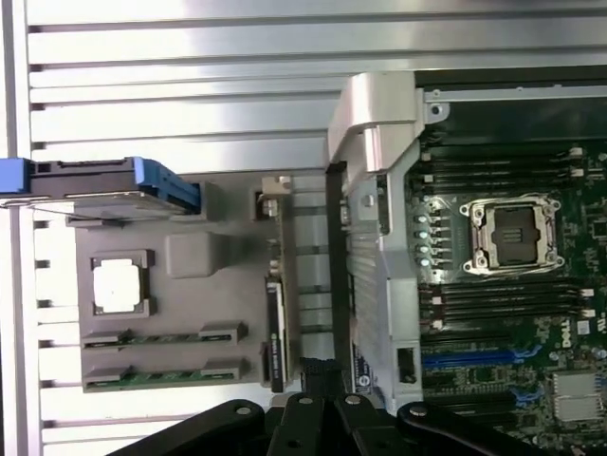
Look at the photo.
<question>At what distance from the camera does point <309, 154> appear in millimeters?</question>
<answer>382 millimeters</answer>
<question>What distance separates the ram located at <159, 336> from the grey tray located at <190, 252> in millimeters?</question>
<answer>169 millimeters</answer>
<question>ok so the grey tray located at <190, 252> and the ram located at <159, 336>, which one is further away from the camera in this shot</question>
<answer>the ram</answer>
